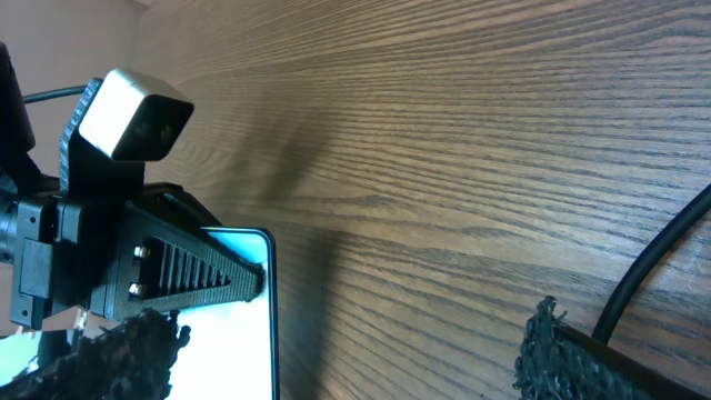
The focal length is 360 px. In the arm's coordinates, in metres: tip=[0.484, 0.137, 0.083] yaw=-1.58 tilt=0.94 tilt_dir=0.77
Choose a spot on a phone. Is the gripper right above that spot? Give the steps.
Phone: pixel (226, 367)
Where the gripper would land: (495, 304)
Error right in the picture ≈ -0.136 m
Error up in the picture ≈ -0.041 m
Picture right, in the arm's axes = (cos(yaw), sin(yaw)) = (cos(-1.58), sin(-1.58)) = (-0.009, -1.000)
Picture up, in the arm's axes = (-sin(yaw), cos(yaw)) = (1.000, -0.009)
Move = error right × picture right + error up × picture up = -0.136 × (-0.009, -1.000) + (-0.041) × (1.000, -0.009) = (-0.040, 0.136) m
Target = tip + move = (0.484, 0.137) + (-0.040, 0.136) = (0.444, 0.273) m
Distance to move = √((-0.040)² + 0.136²) = 0.142 m
Lined up (within 0.02 m)? 0.142 ≥ 0.02, so no
